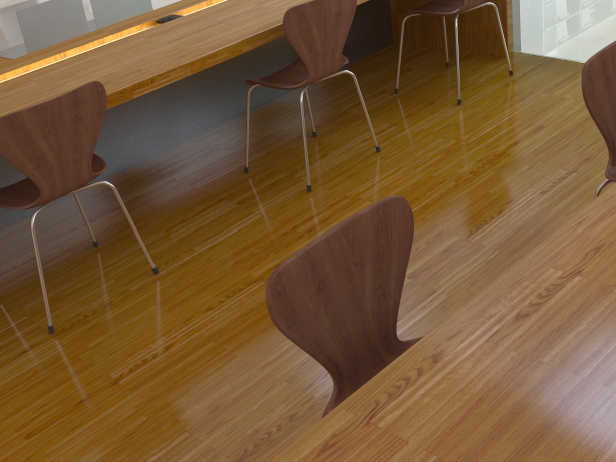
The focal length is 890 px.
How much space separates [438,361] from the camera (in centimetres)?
138

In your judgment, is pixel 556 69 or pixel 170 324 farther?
pixel 556 69

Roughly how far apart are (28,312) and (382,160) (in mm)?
1478

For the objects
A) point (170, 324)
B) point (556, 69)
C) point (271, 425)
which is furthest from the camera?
point (556, 69)

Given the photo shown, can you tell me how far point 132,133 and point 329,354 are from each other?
2390 mm

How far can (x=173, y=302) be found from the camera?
9.20ft

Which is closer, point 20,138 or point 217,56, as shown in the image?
point 20,138

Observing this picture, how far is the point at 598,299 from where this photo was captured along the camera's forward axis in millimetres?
1467

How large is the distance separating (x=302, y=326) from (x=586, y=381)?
0.50m

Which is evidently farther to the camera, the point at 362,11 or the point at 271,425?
the point at 362,11

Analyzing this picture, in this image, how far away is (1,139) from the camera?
2.47 m

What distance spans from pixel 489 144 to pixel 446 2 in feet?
2.95

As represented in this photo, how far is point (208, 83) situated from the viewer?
4.02m

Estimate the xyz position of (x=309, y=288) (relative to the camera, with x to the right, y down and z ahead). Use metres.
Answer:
(0.00, 0.10, 1.57)

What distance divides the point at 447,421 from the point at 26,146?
1.70 m

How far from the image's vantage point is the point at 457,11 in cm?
385

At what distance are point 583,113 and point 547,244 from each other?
2212 millimetres

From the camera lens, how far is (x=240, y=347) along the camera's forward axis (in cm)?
254

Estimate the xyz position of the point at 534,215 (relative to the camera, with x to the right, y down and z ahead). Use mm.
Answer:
(754, -50, 2978)

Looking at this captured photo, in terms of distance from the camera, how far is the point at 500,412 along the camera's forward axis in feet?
4.13

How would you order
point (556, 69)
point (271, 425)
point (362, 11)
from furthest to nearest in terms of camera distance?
point (362, 11), point (556, 69), point (271, 425)

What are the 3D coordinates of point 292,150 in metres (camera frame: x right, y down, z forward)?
(-0.07, -0.34, 3.75)

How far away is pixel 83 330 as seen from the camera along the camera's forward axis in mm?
2730
